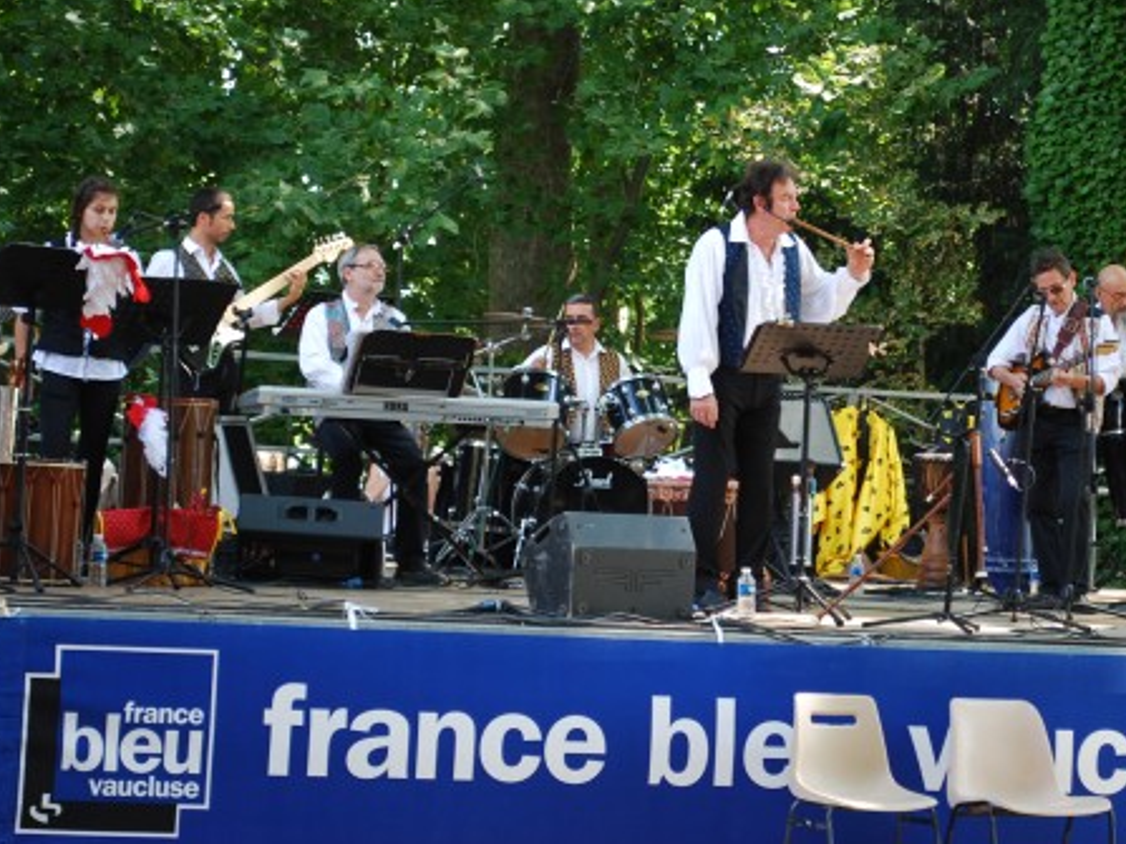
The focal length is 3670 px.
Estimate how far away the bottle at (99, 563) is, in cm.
1460.0
